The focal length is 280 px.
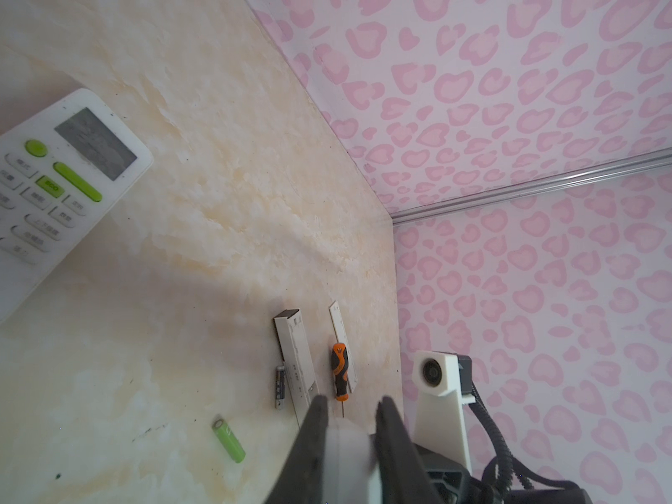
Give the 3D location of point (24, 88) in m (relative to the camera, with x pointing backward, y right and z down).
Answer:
(-0.177, -0.184, -0.091)

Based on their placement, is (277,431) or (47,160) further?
(277,431)

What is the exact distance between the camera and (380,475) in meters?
0.063

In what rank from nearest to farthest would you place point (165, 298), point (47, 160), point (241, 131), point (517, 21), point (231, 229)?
point (47, 160) → point (165, 298) → point (231, 229) → point (241, 131) → point (517, 21)

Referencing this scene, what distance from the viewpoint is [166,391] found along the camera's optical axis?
223 millimetres

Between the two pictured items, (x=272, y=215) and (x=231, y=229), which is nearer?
(x=231, y=229)

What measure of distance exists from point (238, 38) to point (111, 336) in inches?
13.74

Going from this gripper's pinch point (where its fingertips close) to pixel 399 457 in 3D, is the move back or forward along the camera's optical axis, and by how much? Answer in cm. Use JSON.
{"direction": "back", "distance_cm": 2.9}

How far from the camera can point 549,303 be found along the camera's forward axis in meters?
0.711

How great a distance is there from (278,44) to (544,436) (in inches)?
37.62

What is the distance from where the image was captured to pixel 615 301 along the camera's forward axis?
64.9cm

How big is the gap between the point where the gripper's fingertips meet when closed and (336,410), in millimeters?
383

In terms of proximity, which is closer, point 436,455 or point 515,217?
point 436,455

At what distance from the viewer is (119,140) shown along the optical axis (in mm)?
205

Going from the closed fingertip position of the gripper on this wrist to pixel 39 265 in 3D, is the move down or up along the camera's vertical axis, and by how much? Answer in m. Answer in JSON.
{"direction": "up", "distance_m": 0.044}

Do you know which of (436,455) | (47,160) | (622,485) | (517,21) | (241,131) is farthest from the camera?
(622,485)

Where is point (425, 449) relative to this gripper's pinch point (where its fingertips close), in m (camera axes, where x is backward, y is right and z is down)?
(-0.125, 0.067, 0.096)

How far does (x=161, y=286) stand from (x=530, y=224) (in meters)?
0.897

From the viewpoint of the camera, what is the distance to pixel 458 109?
58.1cm

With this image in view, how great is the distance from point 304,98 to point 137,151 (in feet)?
1.146

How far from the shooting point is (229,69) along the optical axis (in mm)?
339

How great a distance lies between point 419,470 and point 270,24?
548mm

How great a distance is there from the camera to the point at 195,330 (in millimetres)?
252

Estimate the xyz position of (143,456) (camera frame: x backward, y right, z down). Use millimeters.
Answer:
(-203, -133, 133)

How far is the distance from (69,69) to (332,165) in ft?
1.308

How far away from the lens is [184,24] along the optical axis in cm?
29.0

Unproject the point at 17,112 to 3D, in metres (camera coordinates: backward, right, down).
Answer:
(-0.173, -0.183, -0.076)
